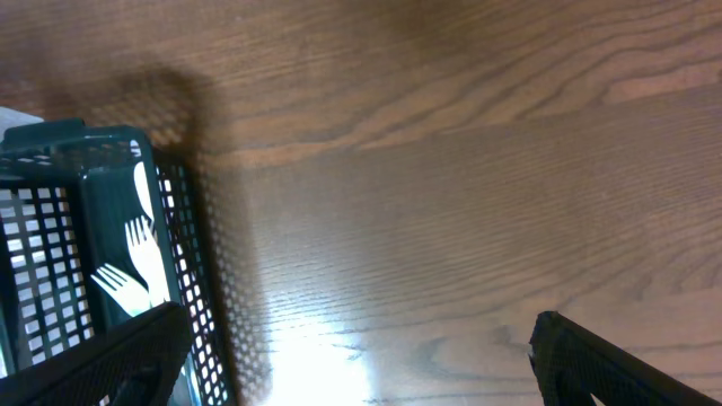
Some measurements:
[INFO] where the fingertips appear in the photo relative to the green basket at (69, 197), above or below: below
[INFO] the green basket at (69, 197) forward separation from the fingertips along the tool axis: 0.211 meters
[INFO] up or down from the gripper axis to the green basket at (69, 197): down
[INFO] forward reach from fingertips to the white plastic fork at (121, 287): 0.183 meters
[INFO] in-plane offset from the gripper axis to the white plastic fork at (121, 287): left 0.207 meters, down 0.128 meters
